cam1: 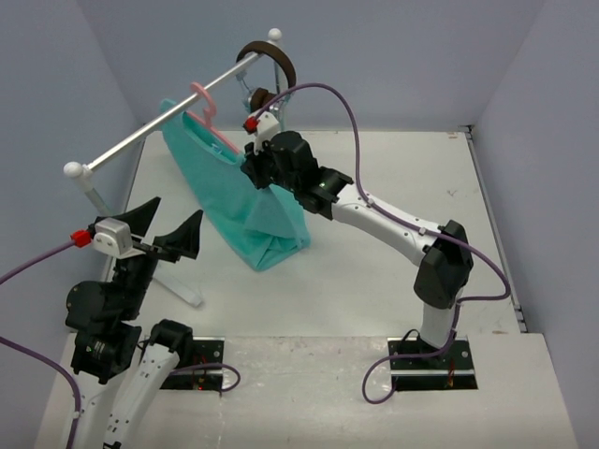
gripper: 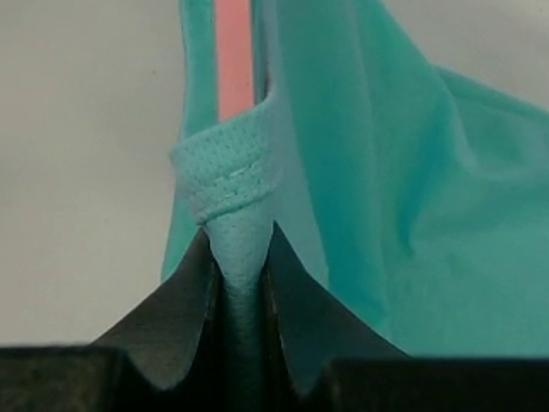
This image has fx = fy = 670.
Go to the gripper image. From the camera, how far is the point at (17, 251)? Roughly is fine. I'd estimate 18 in.
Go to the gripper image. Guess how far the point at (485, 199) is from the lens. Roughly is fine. It's 17 in away.
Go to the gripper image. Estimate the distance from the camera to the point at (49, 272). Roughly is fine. Somewhere near 17 in.
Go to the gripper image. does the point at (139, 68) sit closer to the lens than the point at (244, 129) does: No
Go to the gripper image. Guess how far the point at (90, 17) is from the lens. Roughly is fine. 20 in, roughly.
